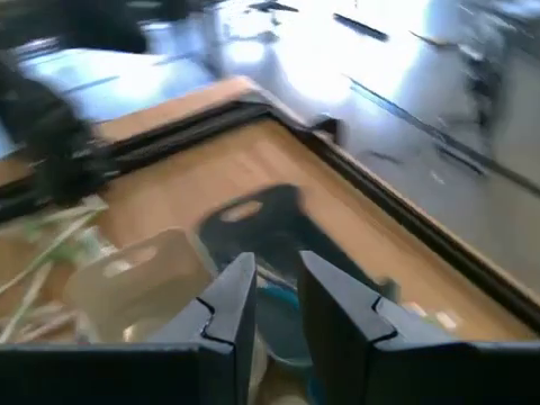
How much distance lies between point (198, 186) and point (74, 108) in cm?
21.6

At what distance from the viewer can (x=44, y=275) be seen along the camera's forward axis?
452mm

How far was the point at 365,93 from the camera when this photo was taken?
2.338 m

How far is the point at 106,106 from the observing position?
92.74 inches

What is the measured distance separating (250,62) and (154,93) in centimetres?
75.8

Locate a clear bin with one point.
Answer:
(133, 270)

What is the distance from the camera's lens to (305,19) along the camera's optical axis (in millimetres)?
3199

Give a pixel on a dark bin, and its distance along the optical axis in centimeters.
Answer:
(257, 230), 47.4 centimeters

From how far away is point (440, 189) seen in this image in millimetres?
1722

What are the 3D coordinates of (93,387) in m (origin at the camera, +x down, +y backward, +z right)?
(0.018, -0.033, -0.017)

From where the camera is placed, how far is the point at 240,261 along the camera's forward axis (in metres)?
0.097

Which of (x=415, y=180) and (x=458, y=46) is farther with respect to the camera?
(x=458, y=46)

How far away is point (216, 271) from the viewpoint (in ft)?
1.201

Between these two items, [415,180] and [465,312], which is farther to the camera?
[415,180]

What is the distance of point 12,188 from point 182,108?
331mm

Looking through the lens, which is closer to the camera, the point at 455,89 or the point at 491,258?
the point at 491,258

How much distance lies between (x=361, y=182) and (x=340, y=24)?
9.821ft

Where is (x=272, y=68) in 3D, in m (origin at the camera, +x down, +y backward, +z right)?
(-0.972, -2.633, 0.016)

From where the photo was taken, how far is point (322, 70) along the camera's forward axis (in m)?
2.586
